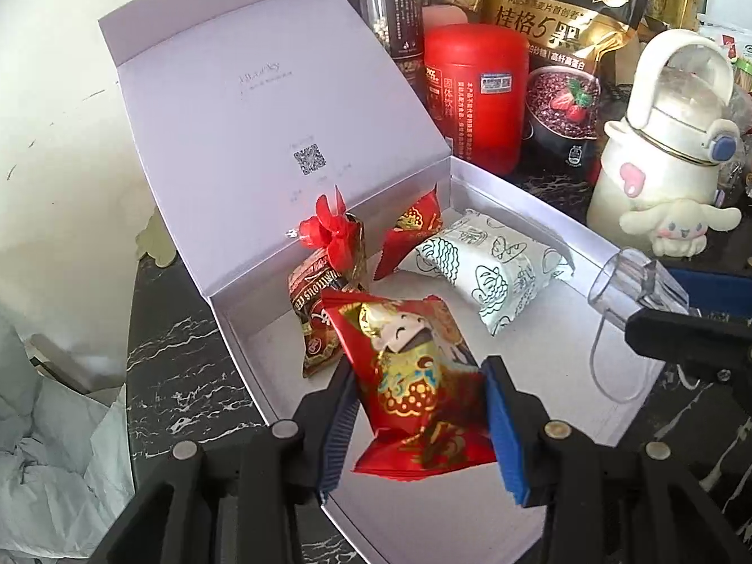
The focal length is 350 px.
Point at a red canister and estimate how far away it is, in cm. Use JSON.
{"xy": [478, 65], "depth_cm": 25.6}
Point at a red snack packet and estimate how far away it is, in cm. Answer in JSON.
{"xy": [419, 373], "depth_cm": 9.8}
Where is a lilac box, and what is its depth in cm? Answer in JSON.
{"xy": [246, 63], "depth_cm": 21.4}
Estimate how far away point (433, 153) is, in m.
0.27
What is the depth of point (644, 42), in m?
0.37
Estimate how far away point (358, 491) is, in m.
0.17
